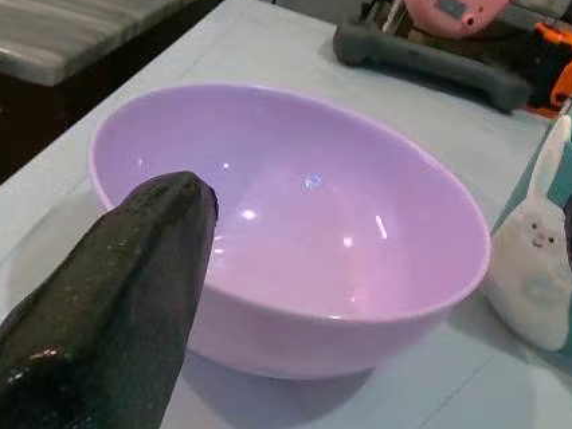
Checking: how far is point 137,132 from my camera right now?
21 centimetres, roughly.
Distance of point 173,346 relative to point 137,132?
Close to 14 centimetres.
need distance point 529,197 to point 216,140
Estimated: 14 centimetres.
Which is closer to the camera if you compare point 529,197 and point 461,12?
Point 529,197.
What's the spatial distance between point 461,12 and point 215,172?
43 centimetres
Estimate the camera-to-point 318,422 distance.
It's 20 centimetres away.
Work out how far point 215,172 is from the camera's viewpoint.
I'd estimate 24 centimetres.
